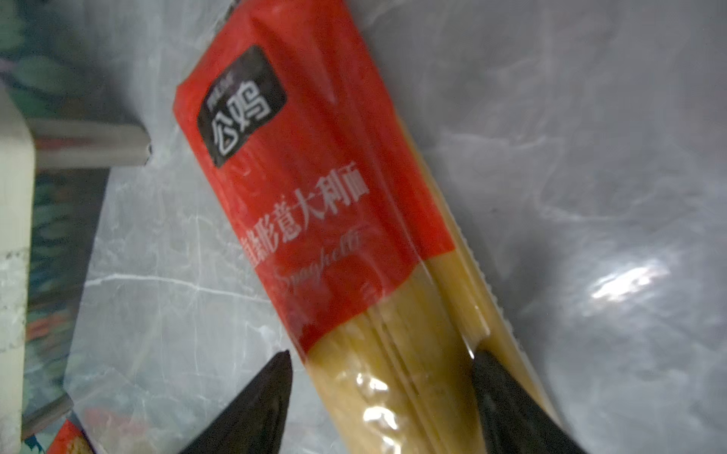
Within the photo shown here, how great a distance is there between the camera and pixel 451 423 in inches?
2.98

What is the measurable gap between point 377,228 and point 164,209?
0.169 m

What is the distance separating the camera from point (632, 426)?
88 mm

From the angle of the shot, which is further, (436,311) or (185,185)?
(185,185)

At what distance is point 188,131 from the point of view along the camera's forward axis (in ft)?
0.316

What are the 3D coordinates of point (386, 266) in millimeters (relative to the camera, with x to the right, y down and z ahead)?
(2, 13, 77)

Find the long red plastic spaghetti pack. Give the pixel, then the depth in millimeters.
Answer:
(314,177), 79 millimeters

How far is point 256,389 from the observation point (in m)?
0.075

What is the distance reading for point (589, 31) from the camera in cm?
7.1

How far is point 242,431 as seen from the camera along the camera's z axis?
0.221 feet

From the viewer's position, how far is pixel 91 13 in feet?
0.498

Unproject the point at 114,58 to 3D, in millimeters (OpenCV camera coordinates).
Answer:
(-160, -90, 153)

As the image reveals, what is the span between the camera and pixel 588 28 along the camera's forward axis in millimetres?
70

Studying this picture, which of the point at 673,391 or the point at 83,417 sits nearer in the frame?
the point at 673,391

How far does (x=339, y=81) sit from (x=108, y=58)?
0.584 ft

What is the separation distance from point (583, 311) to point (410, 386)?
6.3 cm

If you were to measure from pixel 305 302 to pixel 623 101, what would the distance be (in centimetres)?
10.9
